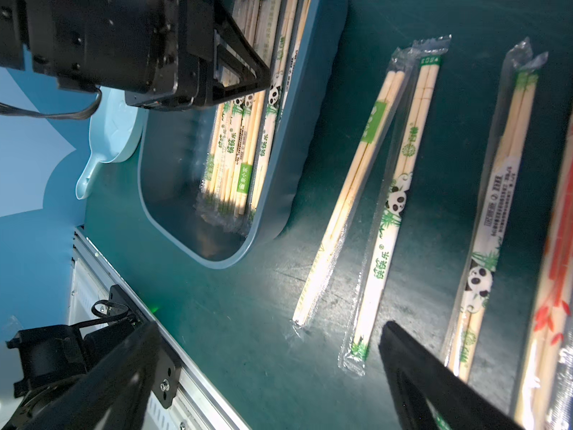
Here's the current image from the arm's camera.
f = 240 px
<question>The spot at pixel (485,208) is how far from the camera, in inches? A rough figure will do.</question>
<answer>about 6 inches</answer>
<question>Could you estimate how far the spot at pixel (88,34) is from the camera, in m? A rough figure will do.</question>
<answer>about 0.11 metres</answer>
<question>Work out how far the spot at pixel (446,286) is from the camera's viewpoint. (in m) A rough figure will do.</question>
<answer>about 0.17 metres</answer>
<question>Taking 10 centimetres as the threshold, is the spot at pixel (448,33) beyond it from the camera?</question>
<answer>yes</answer>
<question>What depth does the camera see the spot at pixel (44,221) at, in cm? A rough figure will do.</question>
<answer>about 45 centimetres</answer>
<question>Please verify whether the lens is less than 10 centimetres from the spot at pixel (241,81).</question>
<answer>no</answer>
